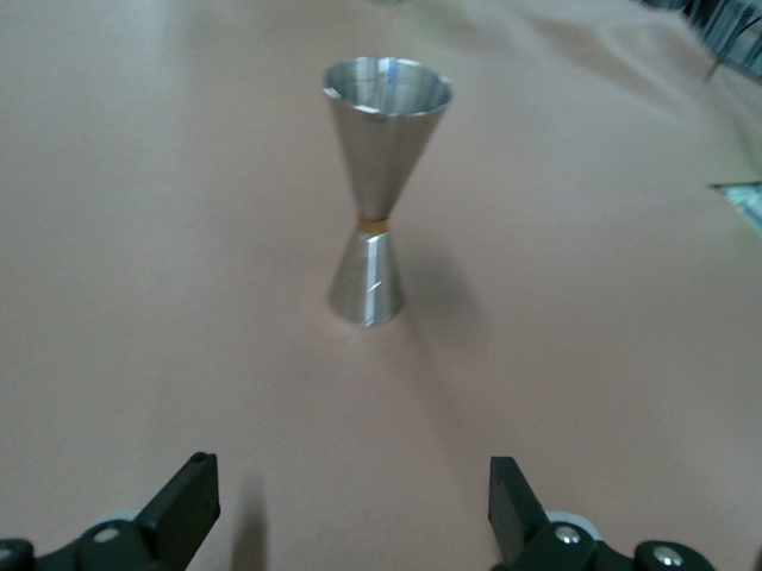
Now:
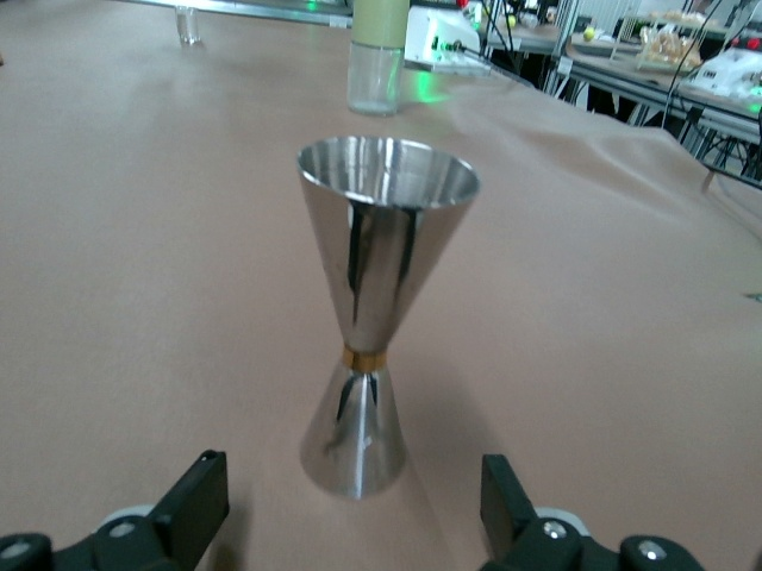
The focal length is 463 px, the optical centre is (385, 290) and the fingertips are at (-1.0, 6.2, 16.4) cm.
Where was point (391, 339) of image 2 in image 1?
[391, 210]
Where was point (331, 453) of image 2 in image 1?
[349, 295]
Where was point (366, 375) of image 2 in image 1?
[374, 236]
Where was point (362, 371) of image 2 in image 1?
[371, 233]
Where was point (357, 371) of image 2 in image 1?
[368, 233]
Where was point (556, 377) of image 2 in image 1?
[529, 249]
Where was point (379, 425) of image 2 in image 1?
[384, 274]
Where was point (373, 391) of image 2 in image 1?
[380, 248]
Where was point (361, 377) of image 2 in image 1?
[371, 238]
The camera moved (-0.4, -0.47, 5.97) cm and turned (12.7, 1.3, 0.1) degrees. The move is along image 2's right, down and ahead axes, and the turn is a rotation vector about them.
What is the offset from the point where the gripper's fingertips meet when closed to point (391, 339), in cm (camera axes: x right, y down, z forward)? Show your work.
Same point in image 1: (391, 210)
Lens distortion: small
With the camera's turn undone = (391, 210) rotated by (-12.7, -1.3, -0.1) degrees = (380, 313)
Shift in y = 313 - 339 = -26 px
Pixels from centre = 313 - 290 = 23 px
Depth = (focal length * move down - pixels from centre * move ahead) / shift = (463 * (-0.47) - 23 * 5.97) / (-26) = (-217.61 - 137.31) / (-26) = -354.92 / (-26) = 13.7 cm
Right of the camera = (x - centre x) * depth / focal length = (391 - 385) * 13.7 / 463 = 0.2 cm
Down from the camera = (y - centre y) * depth / focal length = (339 - 290) * 13.7 / 463 = 1.4 cm
From the fingertips = (right, down, depth) - fingertips = (0.2, 1.4, 13.7) - (-1.0, 6.2, 16.4) = (1.2, -4.8, -2.7) cm
Between the fingers? no
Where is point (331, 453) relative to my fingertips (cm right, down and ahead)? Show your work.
Same point in image 1: (349, 295)
Lens distortion: small
With the camera's turn undone = (349, 295) rotated by (-12.7, -1.3, -0.1) degrees = (337, 400)
Shift in y = 400 - 453 = -53 px
Pixels from centre = 400 - 290 = 110 px
Depth = (focal length * move down - pixels from centre * move ahead) / shift = (463 * (-0.47) - 110 * 5.97) / (-53) = (-217.61 - 656.7) / (-53) = -874.31 / (-53) = 16.5 cm
Right of the camera = (x - centre x) * depth / focal length = (331 - 385) * 16.5 / 463 = -1.9 cm
Down from the camera = (y - centre y) * depth / focal length = (453 - 290) * 16.5 / 463 = 5.8 cm
From the fingertips = (right, down, depth) - fingertips = (-1.9, 5.8, 16.5) - (-1.0, 6.2, 16.4) = (-0.9, -0.4, 0.1) cm
Between the fingers? yes
